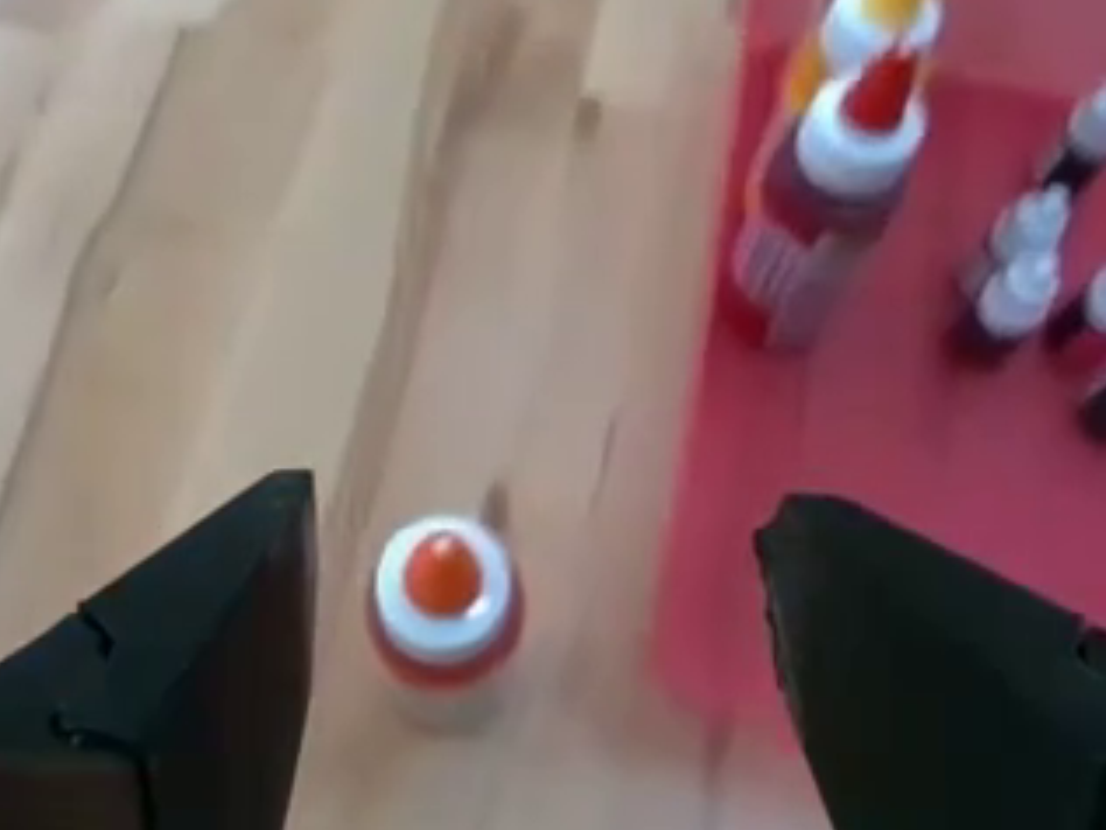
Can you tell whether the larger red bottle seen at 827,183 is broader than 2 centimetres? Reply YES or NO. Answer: YES
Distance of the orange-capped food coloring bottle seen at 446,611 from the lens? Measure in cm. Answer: I'd say 24.1 centimetres.
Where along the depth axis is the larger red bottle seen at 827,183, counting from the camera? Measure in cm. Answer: Approximately 28.0 centimetres.
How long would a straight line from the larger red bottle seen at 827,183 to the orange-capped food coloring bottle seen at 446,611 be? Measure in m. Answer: Close to 0.140 metres.
